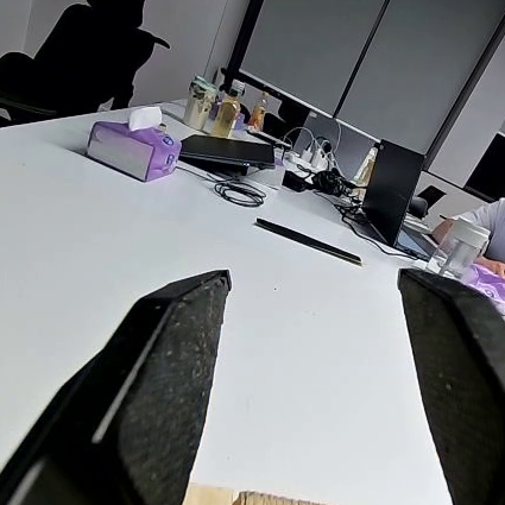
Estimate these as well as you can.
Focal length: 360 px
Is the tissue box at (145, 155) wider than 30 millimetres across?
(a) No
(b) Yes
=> (b) Yes
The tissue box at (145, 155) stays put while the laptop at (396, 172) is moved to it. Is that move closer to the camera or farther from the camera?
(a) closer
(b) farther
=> (a) closer
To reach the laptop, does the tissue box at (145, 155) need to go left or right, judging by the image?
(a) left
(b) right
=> (b) right
